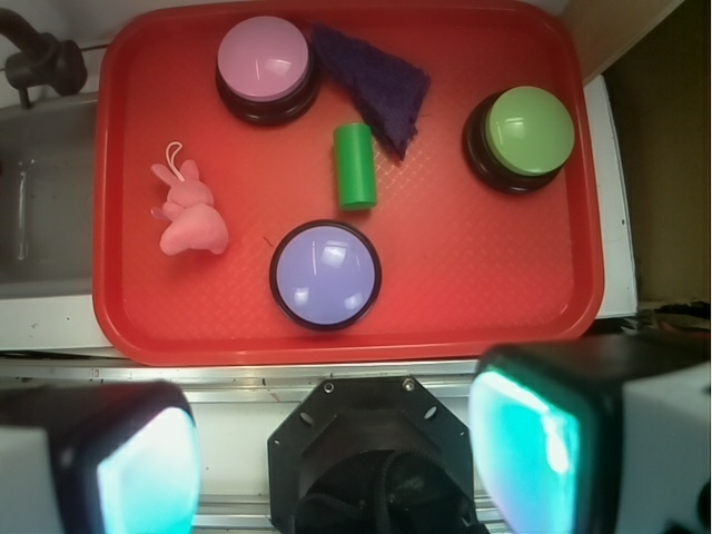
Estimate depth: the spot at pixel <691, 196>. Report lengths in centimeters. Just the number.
25
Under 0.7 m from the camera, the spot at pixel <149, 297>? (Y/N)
Y.
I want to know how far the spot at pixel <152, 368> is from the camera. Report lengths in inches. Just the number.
11
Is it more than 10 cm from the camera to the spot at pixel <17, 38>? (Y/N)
Y.
